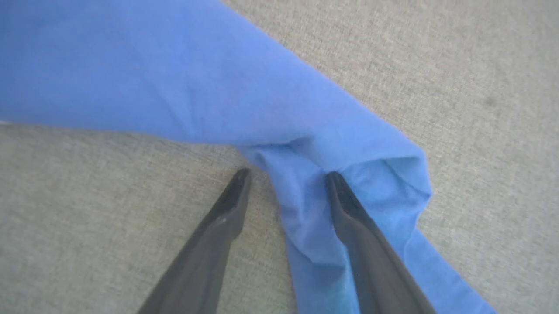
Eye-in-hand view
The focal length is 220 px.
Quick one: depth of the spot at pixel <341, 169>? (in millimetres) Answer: 100 millimetres.
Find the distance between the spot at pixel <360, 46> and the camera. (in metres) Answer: 0.105 metres.
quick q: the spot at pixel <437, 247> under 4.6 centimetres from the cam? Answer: No.
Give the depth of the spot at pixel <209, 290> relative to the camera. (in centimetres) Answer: 6.3 centimetres.
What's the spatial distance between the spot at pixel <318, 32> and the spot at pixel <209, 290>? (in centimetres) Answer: 11.3 centimetres.
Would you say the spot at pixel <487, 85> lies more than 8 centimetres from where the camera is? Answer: Yes.
